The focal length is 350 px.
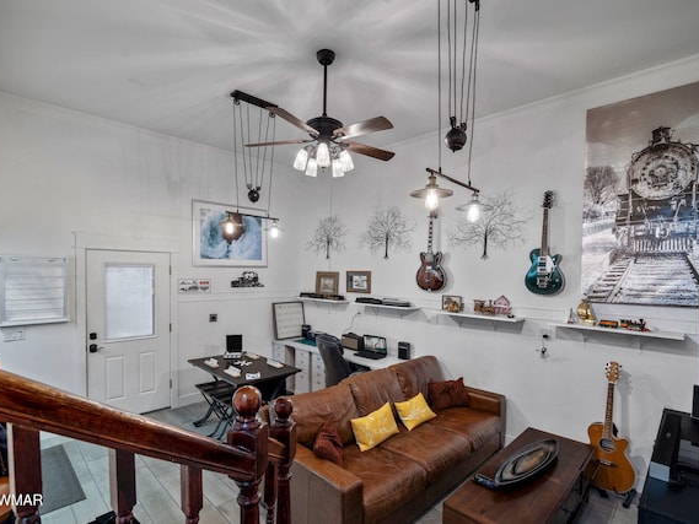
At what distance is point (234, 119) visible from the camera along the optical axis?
4023 millimetres

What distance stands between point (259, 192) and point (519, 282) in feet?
12.3

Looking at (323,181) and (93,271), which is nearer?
(93,271)

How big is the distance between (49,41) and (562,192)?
4.52 metres

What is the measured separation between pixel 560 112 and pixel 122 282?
5.13m

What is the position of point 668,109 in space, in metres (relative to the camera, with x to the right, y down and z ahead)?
(2.64, -1.26, 3.03)

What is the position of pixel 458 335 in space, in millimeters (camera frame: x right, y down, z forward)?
(1244, 845, 4101)

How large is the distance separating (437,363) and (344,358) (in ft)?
3.72

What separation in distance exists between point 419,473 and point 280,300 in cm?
366

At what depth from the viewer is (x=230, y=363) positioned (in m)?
4.08

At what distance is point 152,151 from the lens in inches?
173

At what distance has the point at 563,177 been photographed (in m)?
3.51

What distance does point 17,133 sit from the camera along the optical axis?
3.48 metres

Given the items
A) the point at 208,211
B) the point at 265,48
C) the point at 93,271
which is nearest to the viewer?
the point at 265,48

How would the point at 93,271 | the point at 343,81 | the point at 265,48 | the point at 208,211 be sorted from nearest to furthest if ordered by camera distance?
1. the point at 265,48
2. the point at 343,81
3. the point at 93,271
4. the point at 208,211

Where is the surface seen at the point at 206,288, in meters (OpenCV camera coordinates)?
(-1.99, 0.38, 4.86)

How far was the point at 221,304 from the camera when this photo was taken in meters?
5.02

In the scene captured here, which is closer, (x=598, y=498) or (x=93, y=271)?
(x=598, y=498)

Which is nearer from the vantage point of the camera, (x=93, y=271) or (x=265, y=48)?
(x=265, y=48)

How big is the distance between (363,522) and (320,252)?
158 inches

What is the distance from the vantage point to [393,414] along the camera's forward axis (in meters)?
3.38

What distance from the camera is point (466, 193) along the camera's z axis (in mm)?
4144

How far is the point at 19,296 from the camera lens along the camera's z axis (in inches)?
136
